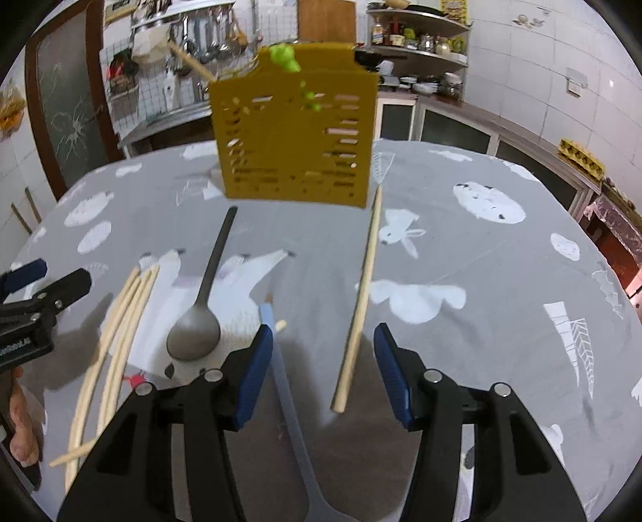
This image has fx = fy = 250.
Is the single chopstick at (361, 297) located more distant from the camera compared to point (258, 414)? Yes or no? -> Yes
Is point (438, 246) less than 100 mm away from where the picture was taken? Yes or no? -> No
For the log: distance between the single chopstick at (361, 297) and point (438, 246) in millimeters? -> 90 mm
